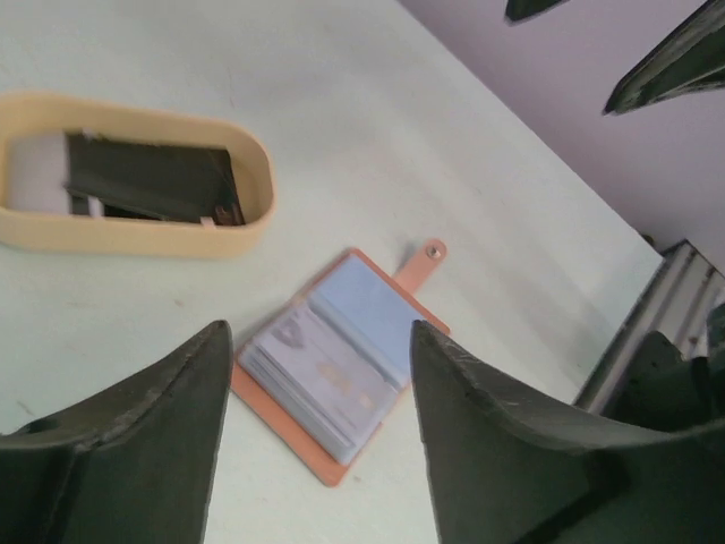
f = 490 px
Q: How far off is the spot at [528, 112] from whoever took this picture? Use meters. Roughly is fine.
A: Estimated at 0.72 m.
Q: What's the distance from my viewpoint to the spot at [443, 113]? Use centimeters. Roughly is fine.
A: It's roughly 58 cm from the lens.
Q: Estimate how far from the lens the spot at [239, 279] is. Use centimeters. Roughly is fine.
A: Roughly 34 cm.
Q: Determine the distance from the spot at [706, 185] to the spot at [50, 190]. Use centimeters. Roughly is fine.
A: The distance is about 71 cm.
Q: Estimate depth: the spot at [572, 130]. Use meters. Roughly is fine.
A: I'd say 0.69 m.
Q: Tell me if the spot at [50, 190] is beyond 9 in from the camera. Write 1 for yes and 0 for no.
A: 1
